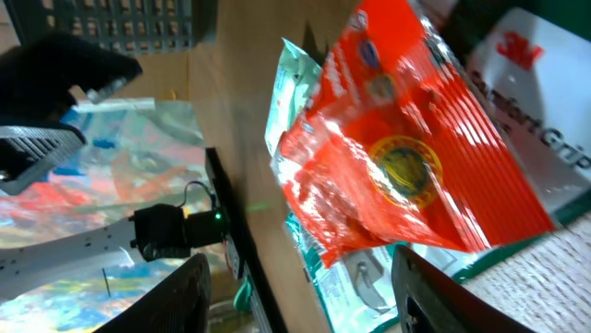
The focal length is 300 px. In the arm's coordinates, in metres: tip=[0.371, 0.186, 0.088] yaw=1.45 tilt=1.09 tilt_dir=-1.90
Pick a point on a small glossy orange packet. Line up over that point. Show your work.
Small glossy orange packet: pixel (397, 169)
Going straight down, the gripper lands at: (414, 237)
Gap right in the picture ≈ -0.007 m
Gap up in the picture ≈ 0.027 m
Picture right, in the arm's axes = (cos(yaw), sin(yaw)) = (cos(1.45), sin(1.45)) = (0.121, 0.993)
Picture up, in the arm's axes = (-sin(yaw), cos(yaw)) = (-0.993, 0.121)
Move = gap right × picture right + gap up × picture up = -0.007 × (0.121, 0.993) + 0.027 × (-0.993, 0.121) = (-0.028, -0.004) m
Target = tip + move = (0.371, 0.186) + (-0.028, -0.004) = (0.343, 0.182) m
Length of the move = √((-0.028)² + (-0.004)²) = 0.028 m
Already lined up (within 0.02 m)? 0.028 ≥ 0.02, so no
